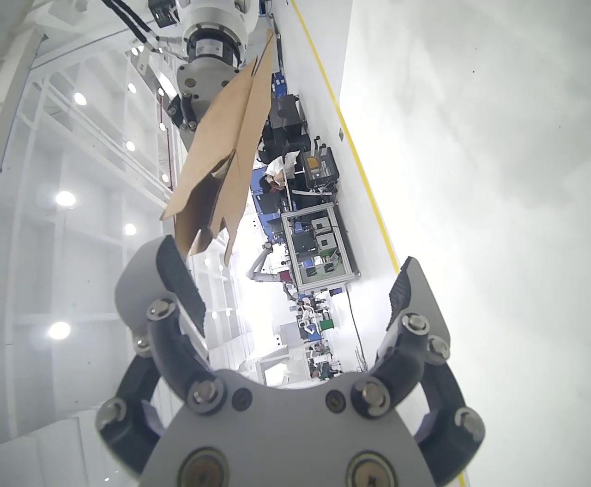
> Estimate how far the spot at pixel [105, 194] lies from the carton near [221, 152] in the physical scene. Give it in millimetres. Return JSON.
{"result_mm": 7217}
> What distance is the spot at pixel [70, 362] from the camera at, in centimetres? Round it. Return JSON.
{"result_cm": 430}
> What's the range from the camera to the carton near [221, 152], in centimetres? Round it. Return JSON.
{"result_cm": 18}
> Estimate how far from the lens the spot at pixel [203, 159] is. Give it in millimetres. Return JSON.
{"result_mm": 193}
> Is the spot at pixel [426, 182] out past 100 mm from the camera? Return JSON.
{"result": true}
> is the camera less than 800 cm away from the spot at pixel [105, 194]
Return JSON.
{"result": true}
